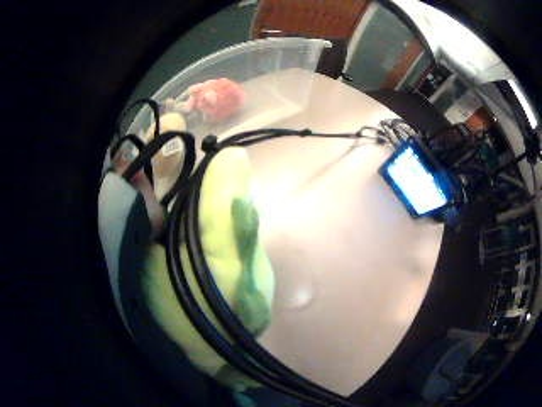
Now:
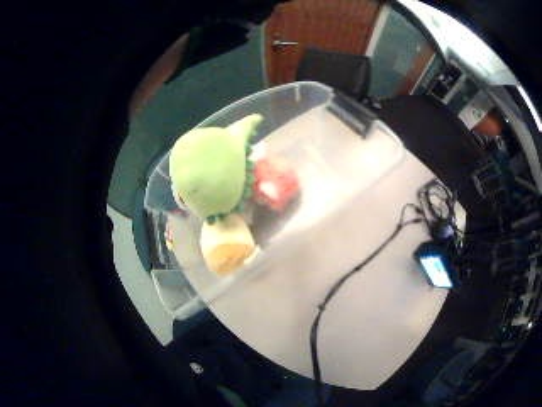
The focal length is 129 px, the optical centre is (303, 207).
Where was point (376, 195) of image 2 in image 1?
[329, 114]
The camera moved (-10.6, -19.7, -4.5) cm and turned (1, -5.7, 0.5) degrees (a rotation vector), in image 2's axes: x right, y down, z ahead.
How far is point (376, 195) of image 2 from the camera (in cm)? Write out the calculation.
In image 1: (329, 114)
Lens distortion: too large to triangulate
Depth by eye ~ 31.3 cm
